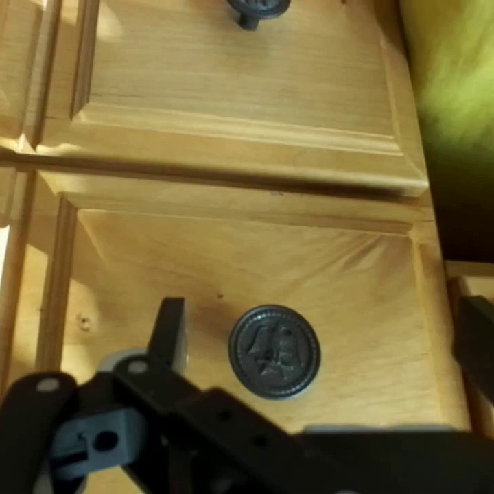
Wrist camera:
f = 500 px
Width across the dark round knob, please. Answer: 1.2 inches
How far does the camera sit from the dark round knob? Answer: 6.4 inches
